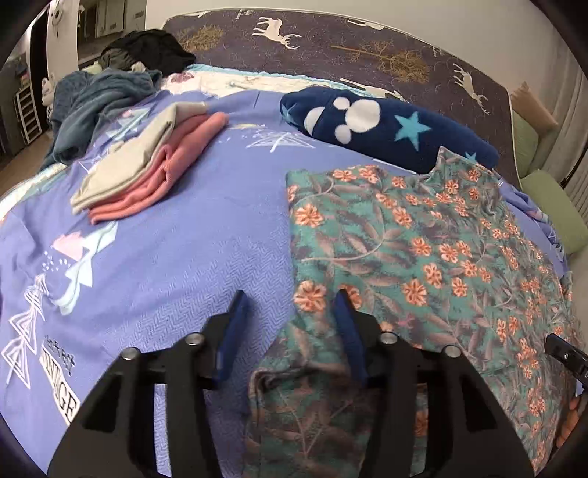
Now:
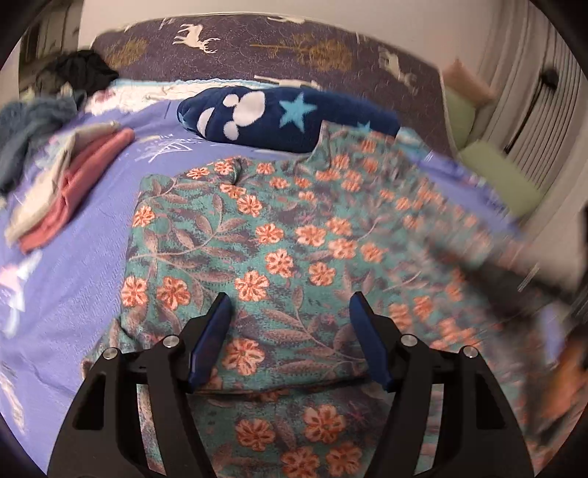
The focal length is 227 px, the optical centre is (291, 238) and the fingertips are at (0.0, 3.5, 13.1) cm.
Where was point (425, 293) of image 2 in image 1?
[514, 314]
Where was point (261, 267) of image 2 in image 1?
[421, 276]
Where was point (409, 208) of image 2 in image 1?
[502, 238]
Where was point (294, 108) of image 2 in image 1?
[410, 125]
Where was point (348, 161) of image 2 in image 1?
[457, 187]
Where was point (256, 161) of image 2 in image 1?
[390, 174]
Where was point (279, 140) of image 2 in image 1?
[390, 152]
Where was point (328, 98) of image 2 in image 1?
[440, 121]
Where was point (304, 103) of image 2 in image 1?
[419, 123]
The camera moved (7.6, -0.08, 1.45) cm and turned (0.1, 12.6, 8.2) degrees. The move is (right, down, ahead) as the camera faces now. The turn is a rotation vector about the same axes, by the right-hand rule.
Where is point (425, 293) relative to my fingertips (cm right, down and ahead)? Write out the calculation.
Same point in image 1: (514, 314)
Lens distortion: too large to triangulate
Estimated depth ≈ 14.0 cm
Right of the camera ≈ 9.8 cm
Down from the camera ≈ 4.0 cm
From the fingertips = (right, down, depth) - fingertips = (9.8, 4.0, 14.0) - (0.0, 3.5, 13.1) = (9.8, 0.5, 0.9) cm
Between the fingers? no
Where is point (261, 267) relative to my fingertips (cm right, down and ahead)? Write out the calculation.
Same point in image 1: (421, 276)
Lens distortion: too large to triangulate
Estimated depth ≈ 12.9 cm
Right of the camera = (x - centre x) × depth / focal length = (261 - 291) × 12.9 / 227 = -1.7 cm
Down from the camera = (y - centre y) × depth / focal length = (267 - 238) × 12.9 / 227 = 1.6 cm
From the fingertips = (right, down, depth) - fingertips = (-1.7, 1.6, 12.9) - (0.0, 3.5, 13.1) = (-1.7, -1.9, -0.2) cm
Between the fingers? no
